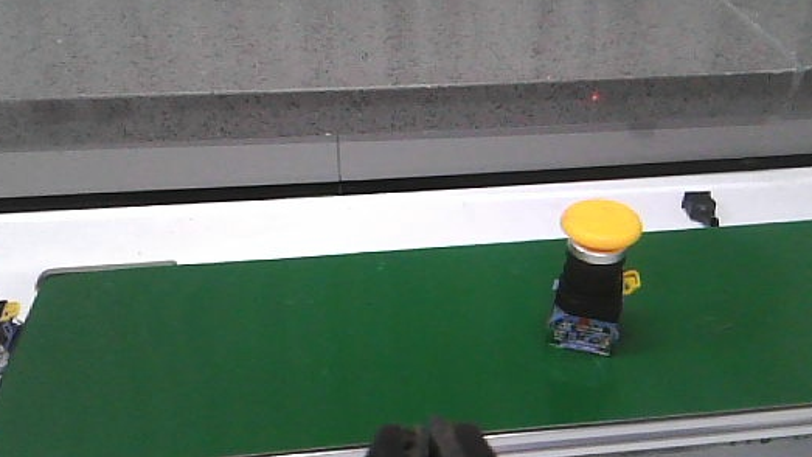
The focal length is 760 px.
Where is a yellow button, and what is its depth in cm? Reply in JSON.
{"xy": [606, 226], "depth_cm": 35.6}
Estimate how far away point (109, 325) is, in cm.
41.1
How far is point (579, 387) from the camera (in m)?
0.379
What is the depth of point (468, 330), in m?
0.411
